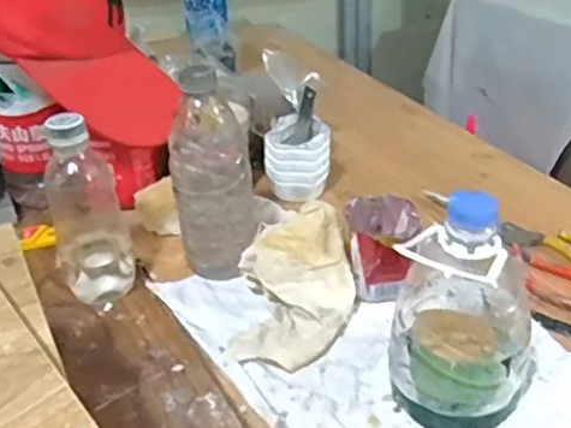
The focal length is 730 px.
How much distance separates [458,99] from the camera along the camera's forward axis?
155.6cm

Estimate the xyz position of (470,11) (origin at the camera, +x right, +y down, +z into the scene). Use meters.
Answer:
(0.364, -0.398, 1.419)

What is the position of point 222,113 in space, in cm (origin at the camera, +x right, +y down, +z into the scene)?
(-5.4, -8.7, 63.2)

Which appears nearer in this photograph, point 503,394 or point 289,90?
point 503,394

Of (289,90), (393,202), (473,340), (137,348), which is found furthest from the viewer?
(289,90)

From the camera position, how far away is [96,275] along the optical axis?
65.4 centimetres

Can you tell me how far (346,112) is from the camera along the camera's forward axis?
994 mm

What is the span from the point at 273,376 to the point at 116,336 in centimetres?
14.6

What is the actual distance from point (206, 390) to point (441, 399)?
0.180m

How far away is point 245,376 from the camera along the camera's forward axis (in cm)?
56.7

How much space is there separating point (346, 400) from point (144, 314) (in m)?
0.205

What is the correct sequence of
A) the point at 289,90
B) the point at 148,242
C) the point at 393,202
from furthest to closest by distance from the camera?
the point at 289,90 → the point at 148,242 → the point at 393,202

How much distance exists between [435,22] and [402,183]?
96.5 cm

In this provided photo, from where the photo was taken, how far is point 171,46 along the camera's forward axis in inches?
52.47

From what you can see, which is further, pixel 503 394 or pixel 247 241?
pixel 247 241

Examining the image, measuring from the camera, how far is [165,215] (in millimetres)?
756

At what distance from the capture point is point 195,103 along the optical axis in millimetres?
617

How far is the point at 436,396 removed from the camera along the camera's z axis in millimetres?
506

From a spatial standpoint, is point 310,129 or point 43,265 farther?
point 310,129

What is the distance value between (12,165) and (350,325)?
1.349ft

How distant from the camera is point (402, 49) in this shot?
1.709m

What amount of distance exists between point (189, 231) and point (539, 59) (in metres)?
0.945

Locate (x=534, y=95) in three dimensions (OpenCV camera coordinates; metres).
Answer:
(0.494, -0.235, 1.426)
